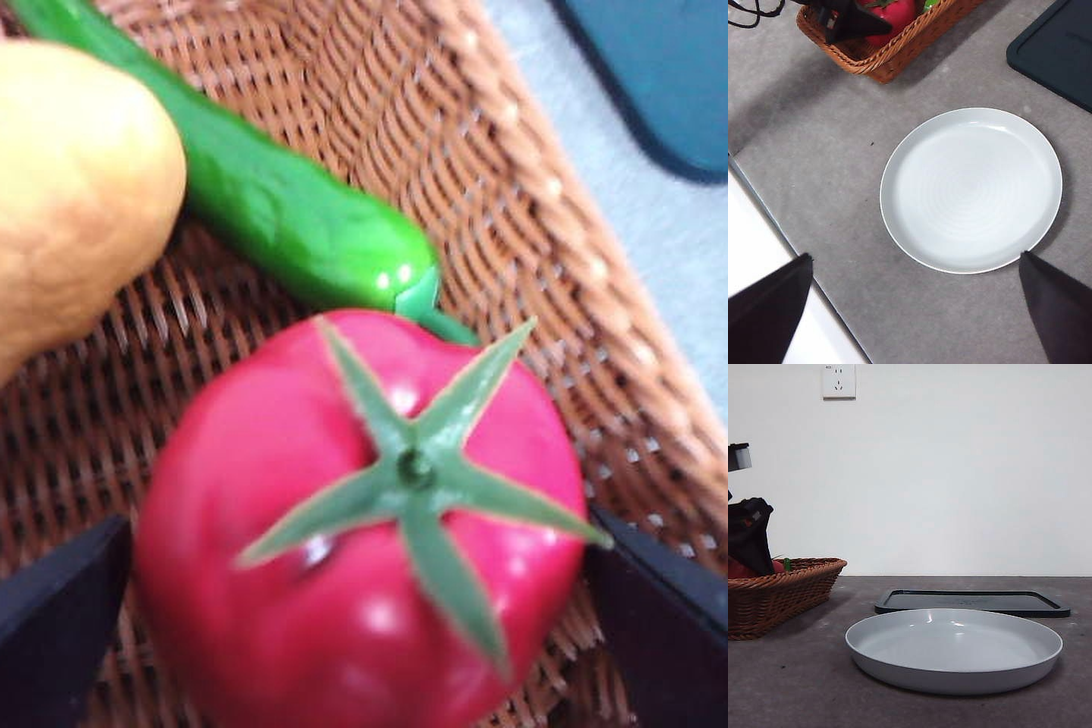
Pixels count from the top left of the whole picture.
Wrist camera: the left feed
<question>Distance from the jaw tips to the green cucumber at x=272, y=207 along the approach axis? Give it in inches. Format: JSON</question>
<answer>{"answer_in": 2.9}</answer>
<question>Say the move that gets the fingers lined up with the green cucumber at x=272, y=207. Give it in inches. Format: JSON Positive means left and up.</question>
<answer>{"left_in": 0.9, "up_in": 1.9}</answer>
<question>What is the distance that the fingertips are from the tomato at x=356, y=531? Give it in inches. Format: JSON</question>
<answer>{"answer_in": 1.0}</answer>
